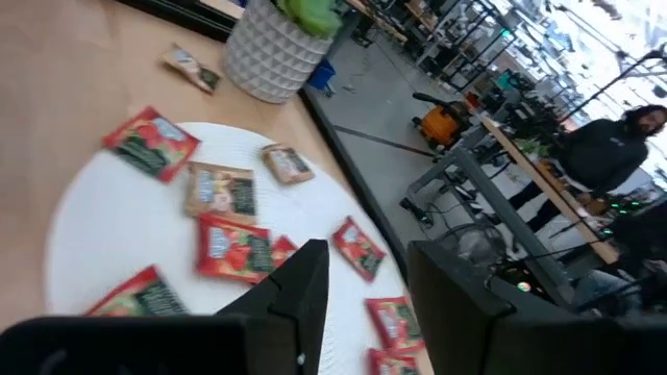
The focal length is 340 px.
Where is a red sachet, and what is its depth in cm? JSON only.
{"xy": [355, 245], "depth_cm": 43.0}
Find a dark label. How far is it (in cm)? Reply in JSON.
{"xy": [242, 186], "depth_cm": 36.7}
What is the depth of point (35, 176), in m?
0.245
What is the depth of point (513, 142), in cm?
247.7
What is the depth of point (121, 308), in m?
0.219
